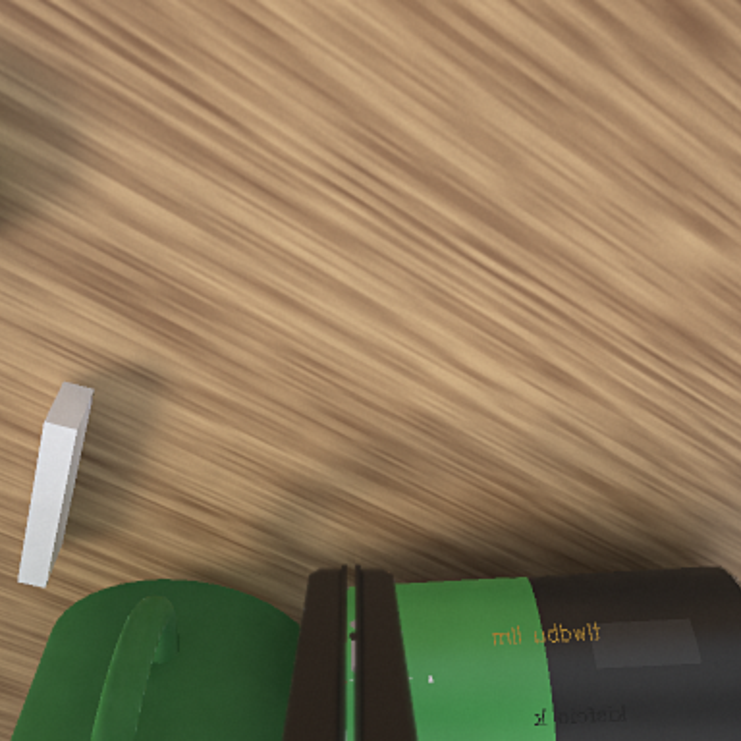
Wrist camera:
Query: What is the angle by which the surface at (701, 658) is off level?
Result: Approximately 69°
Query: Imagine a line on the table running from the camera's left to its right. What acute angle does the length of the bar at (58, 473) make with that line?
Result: Approximately 70°
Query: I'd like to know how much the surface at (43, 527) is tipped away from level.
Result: Approximately 0°
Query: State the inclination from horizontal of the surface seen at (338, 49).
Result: Approximately 0°
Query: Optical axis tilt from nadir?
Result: Approximately 37°
